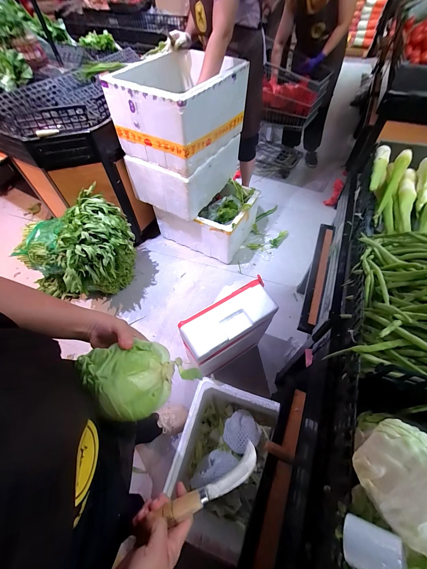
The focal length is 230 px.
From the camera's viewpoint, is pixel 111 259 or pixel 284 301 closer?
pixel 111 259

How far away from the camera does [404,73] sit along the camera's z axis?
1.20 m

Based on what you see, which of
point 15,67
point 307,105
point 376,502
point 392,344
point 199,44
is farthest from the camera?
point 307,105

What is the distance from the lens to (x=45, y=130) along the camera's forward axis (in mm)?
976

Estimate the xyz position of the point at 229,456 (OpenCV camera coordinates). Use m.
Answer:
(0.061, 0.658, 0.886)

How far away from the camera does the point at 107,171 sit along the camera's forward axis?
121.0 cm

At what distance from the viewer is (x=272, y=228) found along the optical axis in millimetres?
1769

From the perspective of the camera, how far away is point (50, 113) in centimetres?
97.1

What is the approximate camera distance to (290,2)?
1.66 metres

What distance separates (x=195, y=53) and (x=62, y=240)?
119.5 centimetres

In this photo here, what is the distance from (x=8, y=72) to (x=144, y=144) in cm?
73.9

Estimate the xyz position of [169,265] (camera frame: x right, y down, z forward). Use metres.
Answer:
(-0.300, -0.127, 1.566)

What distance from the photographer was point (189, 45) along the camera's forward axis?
130.0cm

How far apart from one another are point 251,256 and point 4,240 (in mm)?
1933

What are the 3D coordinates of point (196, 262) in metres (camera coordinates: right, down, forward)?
(-0.119, -0.148, 1.585)

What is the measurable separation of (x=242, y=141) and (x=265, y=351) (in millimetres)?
1335

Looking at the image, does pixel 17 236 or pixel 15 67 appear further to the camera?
pixel 17 236

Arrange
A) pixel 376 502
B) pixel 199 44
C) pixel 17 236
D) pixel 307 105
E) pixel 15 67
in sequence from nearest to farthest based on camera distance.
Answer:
pixel 376 502 < pixel 15 67 < pixel 199 44 < pixel 307 105 < pixel 17 236

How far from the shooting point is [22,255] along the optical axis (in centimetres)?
118.8

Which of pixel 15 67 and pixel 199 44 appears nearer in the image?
pixel 15 67

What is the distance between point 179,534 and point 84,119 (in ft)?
4.48

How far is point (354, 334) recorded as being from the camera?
1.402 feet
